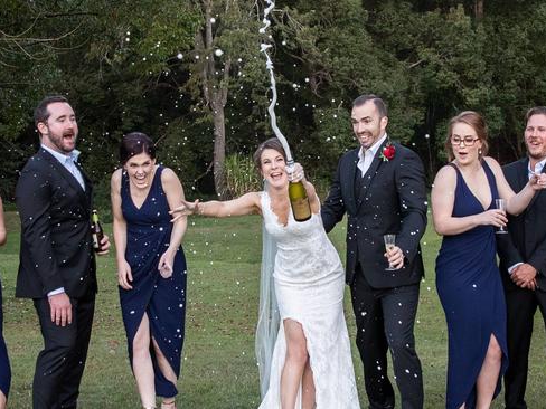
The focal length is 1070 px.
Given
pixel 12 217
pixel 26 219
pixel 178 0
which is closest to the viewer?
pixel 26 219

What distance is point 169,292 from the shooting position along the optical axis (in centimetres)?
724

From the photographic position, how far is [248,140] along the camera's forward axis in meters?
35.3

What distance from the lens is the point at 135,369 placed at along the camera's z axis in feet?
23.5

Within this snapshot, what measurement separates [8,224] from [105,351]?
17711 mm

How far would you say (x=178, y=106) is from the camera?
37125 mm

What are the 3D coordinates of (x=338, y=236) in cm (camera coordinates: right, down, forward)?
(139, 68, 2279)

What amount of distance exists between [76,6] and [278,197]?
302 inches

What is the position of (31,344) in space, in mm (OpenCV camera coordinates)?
(-2722, 1586, 12204)

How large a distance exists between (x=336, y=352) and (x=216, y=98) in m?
26.4

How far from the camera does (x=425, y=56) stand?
116 ft

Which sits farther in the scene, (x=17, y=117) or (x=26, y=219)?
(x=17, y=117)

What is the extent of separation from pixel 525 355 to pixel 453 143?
160 cm

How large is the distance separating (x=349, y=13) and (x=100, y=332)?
71.6 ft

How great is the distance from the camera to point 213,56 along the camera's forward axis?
1297 inches

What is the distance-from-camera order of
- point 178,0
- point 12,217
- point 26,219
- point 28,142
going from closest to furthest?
1. point 26,219
2. point 178,0
3. point 12,217
4. point 28,142

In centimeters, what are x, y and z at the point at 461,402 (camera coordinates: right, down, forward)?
(119, 126, 675)

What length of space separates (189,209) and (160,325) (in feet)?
3.02

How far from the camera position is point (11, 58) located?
1372 centimetres

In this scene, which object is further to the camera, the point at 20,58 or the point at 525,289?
the point at 20,58

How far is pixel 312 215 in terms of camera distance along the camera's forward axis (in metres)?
6.78

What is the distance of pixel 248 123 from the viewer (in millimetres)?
34950

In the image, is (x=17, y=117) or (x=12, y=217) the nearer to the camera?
(x=17, y=117)
